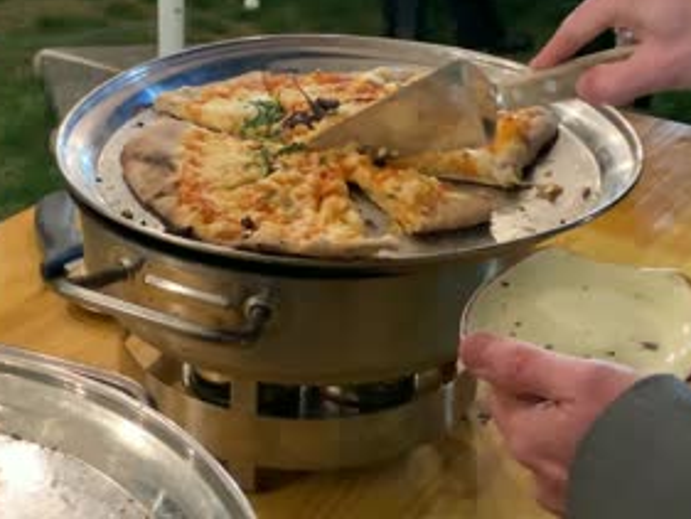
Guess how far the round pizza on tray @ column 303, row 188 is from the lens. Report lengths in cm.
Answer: About 119.7 cm
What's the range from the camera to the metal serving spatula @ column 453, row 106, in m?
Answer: About 1.199 m
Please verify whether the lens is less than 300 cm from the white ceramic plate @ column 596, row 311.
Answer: Yes
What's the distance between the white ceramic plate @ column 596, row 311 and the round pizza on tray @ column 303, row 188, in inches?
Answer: About 8.4 in
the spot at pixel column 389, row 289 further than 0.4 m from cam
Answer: Yes
